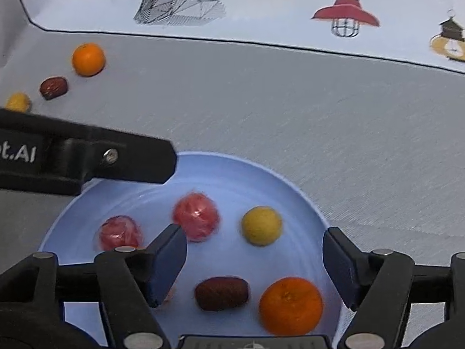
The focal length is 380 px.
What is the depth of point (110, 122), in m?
0.340
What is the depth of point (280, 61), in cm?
39.3
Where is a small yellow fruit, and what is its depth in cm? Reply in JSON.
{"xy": [262, 225], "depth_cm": 24.0}
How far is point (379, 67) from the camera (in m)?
0.382
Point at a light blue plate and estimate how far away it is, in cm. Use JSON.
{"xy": [237, 184], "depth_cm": 26.9}
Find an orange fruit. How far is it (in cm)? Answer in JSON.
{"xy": [290, 306], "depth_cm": 19.4}
